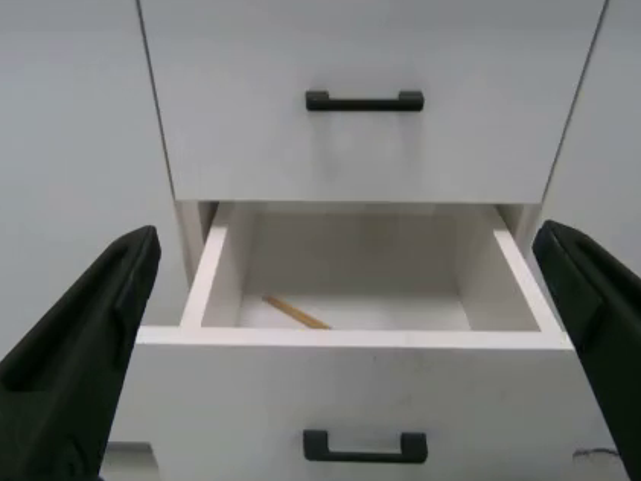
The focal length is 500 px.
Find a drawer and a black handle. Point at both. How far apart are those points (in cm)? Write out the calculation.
Drawer: pixel (484, 49), depth ≈ 42.2 cm
Black handle: pixel (413, 455), depth ≈ 40.9 cm
Gap across the image ≈ 35.0 cm
Depth gap = 42.2 − 40.9 = 1.3 cm
Distance = √(gap across the image² + depth gap²) = √(35.0² + 1.3²) = 35.0 cm
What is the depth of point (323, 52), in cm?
42.3
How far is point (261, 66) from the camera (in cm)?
43.0
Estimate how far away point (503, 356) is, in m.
0.342
